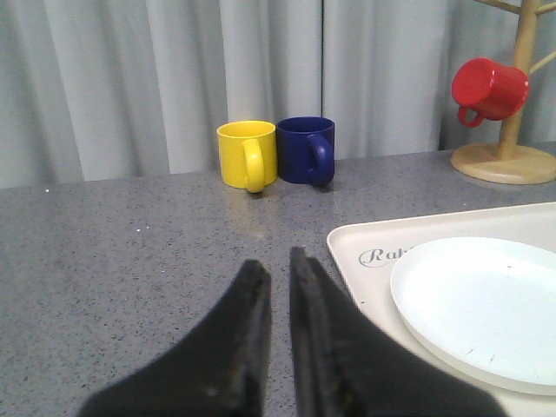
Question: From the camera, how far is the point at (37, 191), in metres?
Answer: 0.661 m

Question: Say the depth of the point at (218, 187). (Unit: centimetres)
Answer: 64.1 cm

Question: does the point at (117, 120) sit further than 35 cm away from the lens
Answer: yes

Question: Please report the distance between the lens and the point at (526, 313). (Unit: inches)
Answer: 14.3 in

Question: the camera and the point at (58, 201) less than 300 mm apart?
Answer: no

